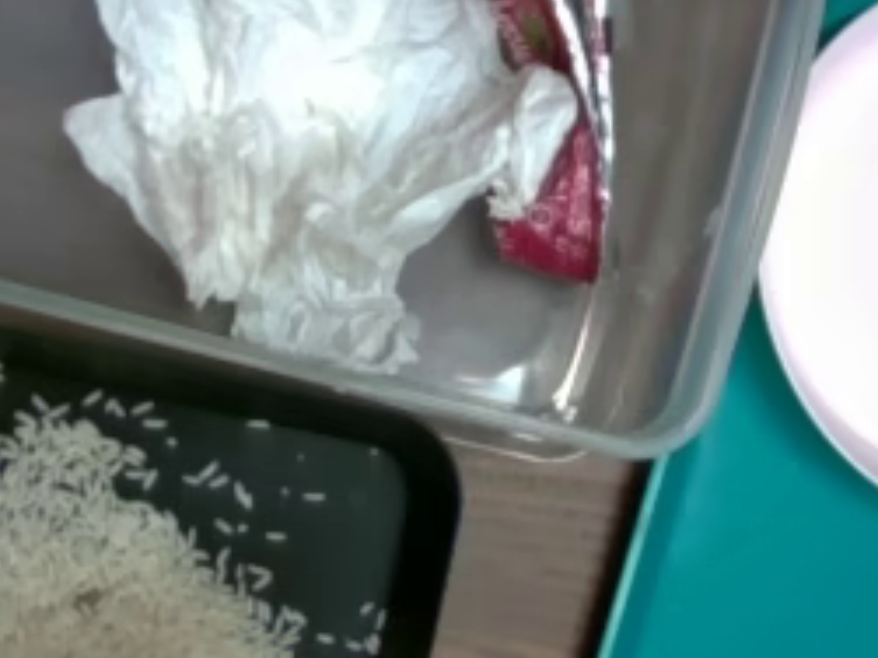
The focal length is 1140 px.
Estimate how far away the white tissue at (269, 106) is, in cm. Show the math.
Physical size ≈ 12.5 cm
Endpoints: (115, 67), (542, 176)
Size in pixels = √((542 - 115)² + (176 - 67)²) = 441 px
Distance = focal length × physical size / size in pixels = 1140 × 12.5 / 441 = 32.3 cm
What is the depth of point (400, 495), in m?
0.363
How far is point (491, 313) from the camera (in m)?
0.363
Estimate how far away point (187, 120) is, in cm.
32.0
